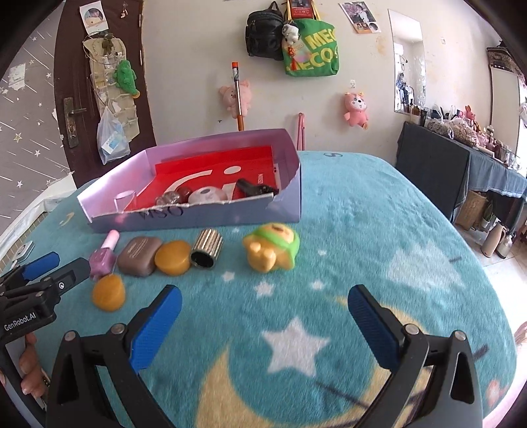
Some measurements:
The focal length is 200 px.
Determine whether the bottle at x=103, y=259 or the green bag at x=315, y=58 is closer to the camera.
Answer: The bottle.
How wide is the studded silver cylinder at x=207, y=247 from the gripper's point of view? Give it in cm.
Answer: Around 2.3 centimetres.
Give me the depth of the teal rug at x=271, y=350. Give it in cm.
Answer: Around 11.2 centimetres.
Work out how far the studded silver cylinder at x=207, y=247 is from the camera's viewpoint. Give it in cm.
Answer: Around 16.5 centimetres.
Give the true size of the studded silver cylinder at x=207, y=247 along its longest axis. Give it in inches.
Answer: Around 1.5 inches.
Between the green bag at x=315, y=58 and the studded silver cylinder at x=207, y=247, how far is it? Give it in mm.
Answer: Around 1155 millimetres.
